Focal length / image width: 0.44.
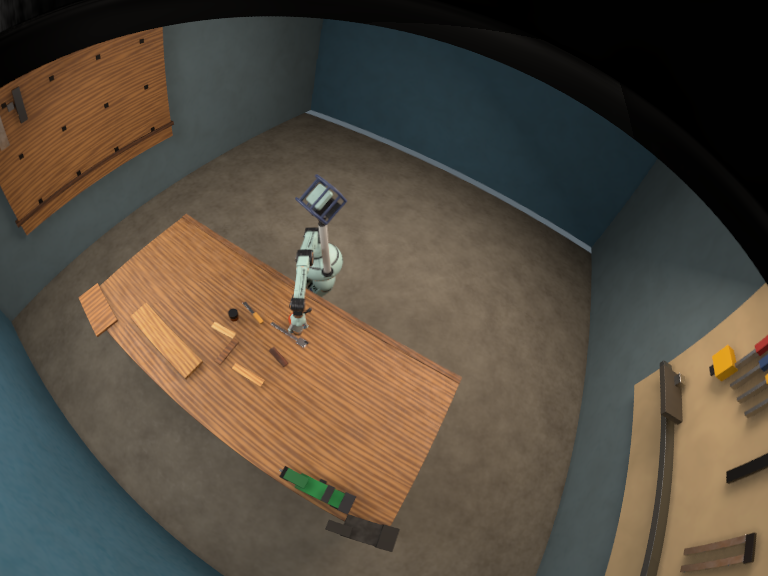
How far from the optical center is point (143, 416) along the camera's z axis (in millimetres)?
2211

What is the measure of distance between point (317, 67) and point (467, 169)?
3373mm

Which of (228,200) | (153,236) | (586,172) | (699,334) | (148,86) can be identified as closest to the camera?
(699,334)

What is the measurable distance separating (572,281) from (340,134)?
14.880 ft

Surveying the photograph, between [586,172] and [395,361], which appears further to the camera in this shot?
[586,172]

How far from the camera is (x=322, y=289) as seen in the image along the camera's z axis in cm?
264.4

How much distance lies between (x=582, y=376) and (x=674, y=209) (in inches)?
90.37

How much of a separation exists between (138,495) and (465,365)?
320.9 cm

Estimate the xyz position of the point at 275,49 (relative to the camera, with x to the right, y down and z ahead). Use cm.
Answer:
(-167.9, -369.1, 414.2)

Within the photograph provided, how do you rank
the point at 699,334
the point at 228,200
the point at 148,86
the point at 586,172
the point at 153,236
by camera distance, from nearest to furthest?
the point at 699,334 → the point at 148,86 → the point at 153,236 → the point at 228,200 → the point at 586,172

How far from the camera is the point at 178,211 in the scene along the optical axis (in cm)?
366.6

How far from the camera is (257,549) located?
6.068ft

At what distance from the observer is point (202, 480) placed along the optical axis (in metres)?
2.06

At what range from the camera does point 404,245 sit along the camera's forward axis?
13.408ft

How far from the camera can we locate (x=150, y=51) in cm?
233.8

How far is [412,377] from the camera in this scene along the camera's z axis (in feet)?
6.96

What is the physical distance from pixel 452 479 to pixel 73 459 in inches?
116.87

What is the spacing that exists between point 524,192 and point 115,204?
6052 millimetres

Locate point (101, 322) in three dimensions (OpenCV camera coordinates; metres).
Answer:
(-1.969, 0.240, 1.772)

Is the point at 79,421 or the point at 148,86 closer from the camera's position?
the point at 79,421

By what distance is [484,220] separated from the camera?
480.4cm

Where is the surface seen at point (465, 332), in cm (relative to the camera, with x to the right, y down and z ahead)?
(86.0, 47.0, 348.0)

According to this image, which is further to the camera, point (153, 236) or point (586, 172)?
point (586, 172)
